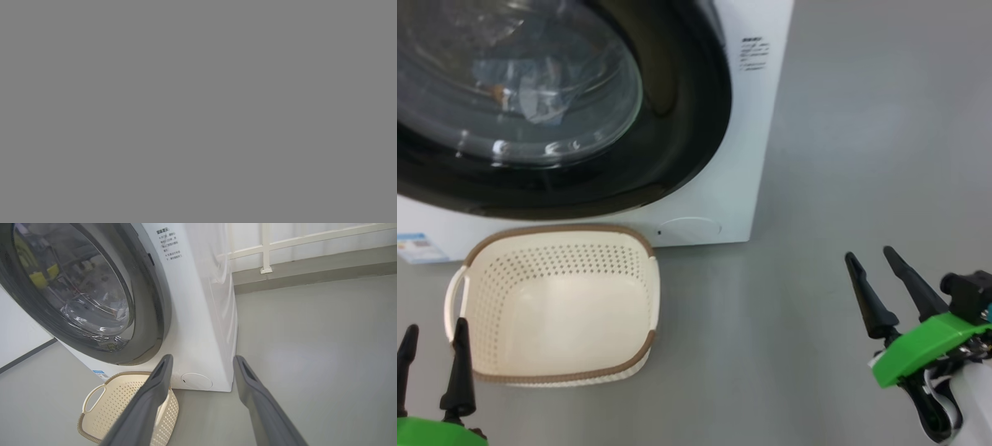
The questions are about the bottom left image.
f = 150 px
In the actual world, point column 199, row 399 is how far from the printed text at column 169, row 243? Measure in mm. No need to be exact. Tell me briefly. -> Best guess: 448 mm.
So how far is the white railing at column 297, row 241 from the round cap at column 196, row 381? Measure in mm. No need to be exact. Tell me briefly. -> The distance is about 896 mm.
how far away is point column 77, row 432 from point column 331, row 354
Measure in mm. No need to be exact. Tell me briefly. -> 930 mm or so.
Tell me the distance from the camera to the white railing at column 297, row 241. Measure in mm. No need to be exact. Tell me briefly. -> Estimated at 791 mm.
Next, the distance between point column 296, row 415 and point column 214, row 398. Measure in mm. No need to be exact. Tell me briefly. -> Straight line: 224 mm.
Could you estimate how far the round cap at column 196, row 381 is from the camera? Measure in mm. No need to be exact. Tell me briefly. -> Somewhere near 466 mm.
